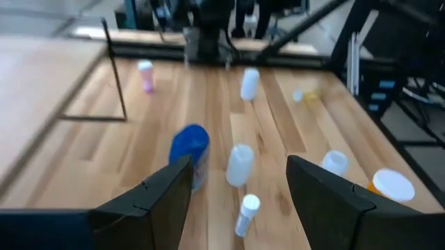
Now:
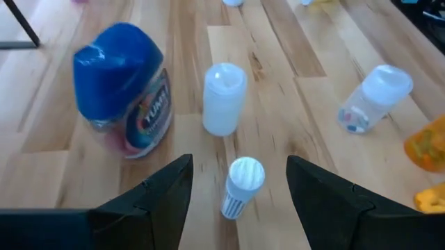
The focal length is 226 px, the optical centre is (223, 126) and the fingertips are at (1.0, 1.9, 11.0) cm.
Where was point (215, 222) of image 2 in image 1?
[231, 241]
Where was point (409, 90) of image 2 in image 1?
[347, 166]
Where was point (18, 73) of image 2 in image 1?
[115, 137]
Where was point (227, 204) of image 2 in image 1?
[239, 224]
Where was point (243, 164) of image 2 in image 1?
[251, 198]
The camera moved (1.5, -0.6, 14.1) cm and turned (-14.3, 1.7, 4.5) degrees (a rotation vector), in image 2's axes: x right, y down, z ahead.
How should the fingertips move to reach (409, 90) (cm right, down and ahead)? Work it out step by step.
Same point in image 1: (347, 166)
Lens distortion: small
Without the rotation = (347, 166) rotated by (14.3, -1.7, -4.5) degrees = (338, 100)
Parallax in x = 338 − 409 = -71 px
Pixels from centre = 338 − 223 = 115 px
Depth = (focal length × move right − pixels from centre × move ahead) / parallax = (226 × 1.5 − 115 × 14.1) / (-71) = (339 − 1621.5) / (-71) = -1282.5 / (-71) = 18.1 cm
Right of the camera ≈ 15.1 cm
Down from the camera ≈ -2.9 cm
From the fingertips = (right, down, depth) − fingertips = (15.1, -2.9, 18.1) − (1.0, 1.9, 11.0) = (14.1, -4.8, 7.1) cm
Between the fingers? no
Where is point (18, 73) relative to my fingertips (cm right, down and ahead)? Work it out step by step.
Same point in image 1: (115, 137)
Lens distortion: small
Without the rotation = (115, 137) rotated by (14.3, -1.7, -4.5) degrees = (104, 89)
Parallax in x = 104 − 18 = 86 px
Pixels from centre = 104 − 223 = -119 px
Depth = (focal length × move right − pixels from centre × move ahead) / parallax = (226 × 1.5 − (-119) × 14.1) / 86 = (339 − (-1677.9)) / 86 = 2016.9 / 86 = 23.5 cm
Right of the camera ≈ -21.7 cm
Down from the camera ≈ -5.6 cm
From the fingertips = (right, down, depth) − fingertips = (-21.7, -5.6, 23.5) − (1.0, 1.9, 11.0) = (-22.7, -7.5, 12.5) cm
Between the fingers? no
